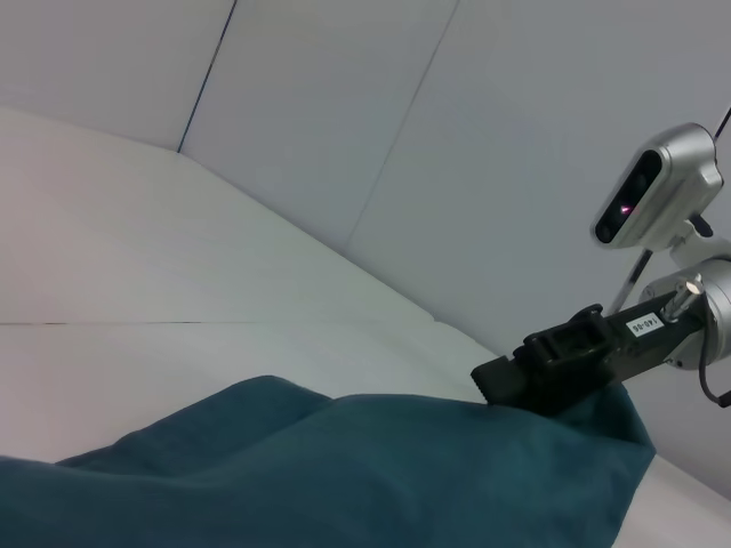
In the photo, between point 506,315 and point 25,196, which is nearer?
point 25,196

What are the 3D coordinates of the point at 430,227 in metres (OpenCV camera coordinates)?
(0.100, -0.073, 0.973)

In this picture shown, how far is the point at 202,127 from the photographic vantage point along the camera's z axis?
46.65 inches

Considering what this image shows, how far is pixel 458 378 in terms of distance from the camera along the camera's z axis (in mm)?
735

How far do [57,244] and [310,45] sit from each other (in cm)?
62.4

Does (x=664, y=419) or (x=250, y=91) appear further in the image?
(x=250, y=91)

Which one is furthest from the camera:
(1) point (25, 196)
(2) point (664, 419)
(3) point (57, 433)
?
(2) point (664, 419)

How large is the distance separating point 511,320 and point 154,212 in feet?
1.523

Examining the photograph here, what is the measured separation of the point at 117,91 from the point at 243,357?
0.685 m

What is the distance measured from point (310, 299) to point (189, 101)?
1.867 ft

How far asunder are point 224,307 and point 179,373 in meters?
0.157

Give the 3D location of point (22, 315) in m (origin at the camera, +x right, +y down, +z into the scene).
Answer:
(-0.214, 0.023, 0.448)

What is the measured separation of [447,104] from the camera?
96.7 centimetres

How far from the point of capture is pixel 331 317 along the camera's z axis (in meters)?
0.734

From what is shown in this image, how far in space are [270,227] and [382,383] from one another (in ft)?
1.417

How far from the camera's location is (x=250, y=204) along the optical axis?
107.1 centimetres

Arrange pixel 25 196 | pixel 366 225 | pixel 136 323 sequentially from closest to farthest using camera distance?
1. pixel 136 323
2. pixel 25 196
3. pixel 366 225

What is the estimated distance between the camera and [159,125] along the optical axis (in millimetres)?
1149

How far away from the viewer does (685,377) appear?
804mm

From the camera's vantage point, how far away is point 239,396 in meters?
0.460

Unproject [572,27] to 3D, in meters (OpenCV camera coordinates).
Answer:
(0.270, -0.317, 0.884)

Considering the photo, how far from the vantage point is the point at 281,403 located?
46.6 cm

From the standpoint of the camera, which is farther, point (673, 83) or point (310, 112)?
point (310, 112)
